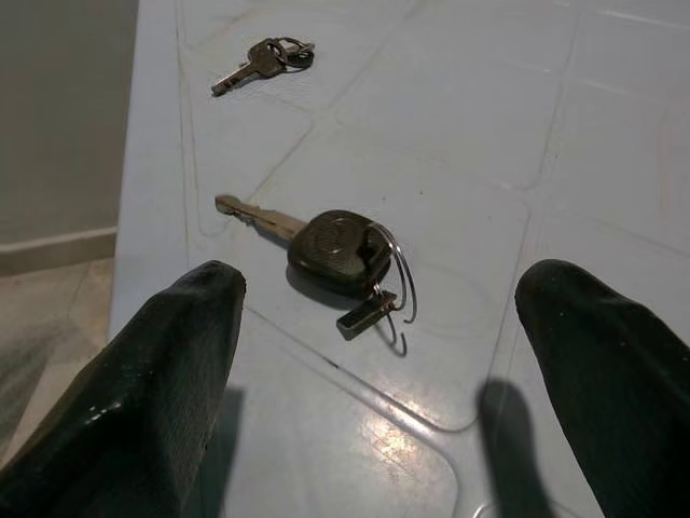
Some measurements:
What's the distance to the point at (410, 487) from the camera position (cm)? The depth is 10.8 cm.
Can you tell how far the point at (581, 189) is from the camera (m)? Roughly 0.184 m from the viewpoint.
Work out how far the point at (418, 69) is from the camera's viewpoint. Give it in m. It's about 0.250 m away.
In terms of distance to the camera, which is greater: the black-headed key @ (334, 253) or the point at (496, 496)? The black-headed key @ (334, 253) sits farther back.
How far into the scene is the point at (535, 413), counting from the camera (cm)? 12.1 cm from the camera.
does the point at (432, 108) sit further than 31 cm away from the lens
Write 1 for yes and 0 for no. 0
